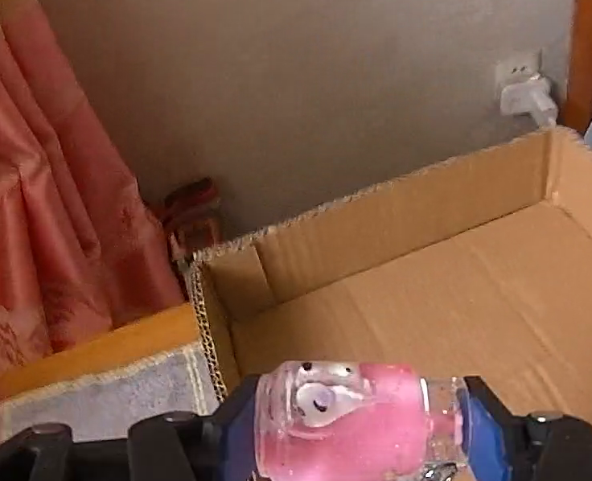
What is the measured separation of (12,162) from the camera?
0.533 m

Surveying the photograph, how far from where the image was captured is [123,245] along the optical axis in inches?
28.53

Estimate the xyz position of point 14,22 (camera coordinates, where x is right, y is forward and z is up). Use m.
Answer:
(-0.288, 0.528, 0.216)

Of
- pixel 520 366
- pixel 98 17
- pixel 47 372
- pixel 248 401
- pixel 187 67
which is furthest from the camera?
pixel 187 67

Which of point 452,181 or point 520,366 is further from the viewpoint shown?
point 452,181

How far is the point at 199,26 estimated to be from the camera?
2.595ft

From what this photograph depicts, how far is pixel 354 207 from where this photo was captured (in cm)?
34.9

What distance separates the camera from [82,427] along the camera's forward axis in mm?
348

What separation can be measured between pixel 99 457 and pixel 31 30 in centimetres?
57.5

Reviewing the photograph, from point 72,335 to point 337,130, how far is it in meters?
0.532

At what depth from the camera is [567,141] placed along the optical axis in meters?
0.347

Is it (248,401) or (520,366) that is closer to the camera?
(248,401)

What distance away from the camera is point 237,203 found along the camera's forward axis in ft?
3.294

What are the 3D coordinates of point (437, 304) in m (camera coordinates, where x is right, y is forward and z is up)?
(0.084, 0.353, -0.039)

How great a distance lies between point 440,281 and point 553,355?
0.290 feet

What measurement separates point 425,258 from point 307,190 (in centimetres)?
64.6

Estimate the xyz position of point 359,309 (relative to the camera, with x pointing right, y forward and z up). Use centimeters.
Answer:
(3.8, 36.4, -4.2)

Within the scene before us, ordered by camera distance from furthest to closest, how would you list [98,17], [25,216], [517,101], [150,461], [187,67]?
1. [517,101]
2. [187,67]
3. [98,17]
4. [25,216]
5. [150,461]

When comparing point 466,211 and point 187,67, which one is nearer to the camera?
point 466,211

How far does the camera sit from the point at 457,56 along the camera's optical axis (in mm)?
890

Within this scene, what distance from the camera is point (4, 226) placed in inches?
21.96

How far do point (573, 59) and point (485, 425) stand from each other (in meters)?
0.851

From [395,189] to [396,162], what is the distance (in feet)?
2.218
